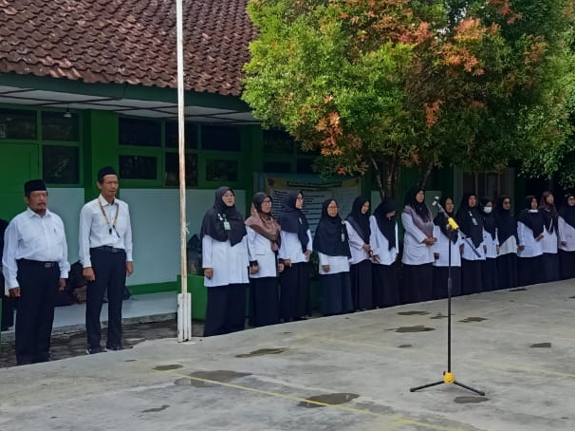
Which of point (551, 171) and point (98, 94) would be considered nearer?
point (98, 94)

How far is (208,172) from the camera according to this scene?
14109mm

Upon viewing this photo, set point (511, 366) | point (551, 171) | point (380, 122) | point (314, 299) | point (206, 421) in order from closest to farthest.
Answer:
point (206, 421), point (511, 366), point (380, 122), point (314, 299), point (551, 171)

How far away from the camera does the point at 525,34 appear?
11.3 meters

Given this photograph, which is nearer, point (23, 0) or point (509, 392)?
point (509, 392)

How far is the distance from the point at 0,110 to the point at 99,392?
583 cm

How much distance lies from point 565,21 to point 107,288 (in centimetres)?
687

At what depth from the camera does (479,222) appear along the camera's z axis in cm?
1372

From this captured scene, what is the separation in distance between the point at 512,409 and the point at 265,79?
5.56 metres

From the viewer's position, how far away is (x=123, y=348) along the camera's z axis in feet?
31.2

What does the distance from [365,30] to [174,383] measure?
4.93 metres

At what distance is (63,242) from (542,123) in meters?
6.87

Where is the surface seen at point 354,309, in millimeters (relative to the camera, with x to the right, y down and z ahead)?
(902, 1251, 12073)

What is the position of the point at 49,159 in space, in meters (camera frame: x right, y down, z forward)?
(-3.11, -0.75, 12.41)

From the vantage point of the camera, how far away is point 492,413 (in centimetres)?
621

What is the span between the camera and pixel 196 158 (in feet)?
45.8

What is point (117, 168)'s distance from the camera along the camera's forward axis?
1306 centimetres

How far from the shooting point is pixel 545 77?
11.5m

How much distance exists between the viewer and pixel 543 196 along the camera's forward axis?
16967 millimetres

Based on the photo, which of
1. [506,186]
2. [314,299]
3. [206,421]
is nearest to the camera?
[206,421]

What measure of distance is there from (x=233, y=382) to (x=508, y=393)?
222 centimetres

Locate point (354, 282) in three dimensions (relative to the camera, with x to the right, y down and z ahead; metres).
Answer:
(0.90, 0.90, 12.10)

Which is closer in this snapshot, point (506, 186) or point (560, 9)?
point (560, 9)
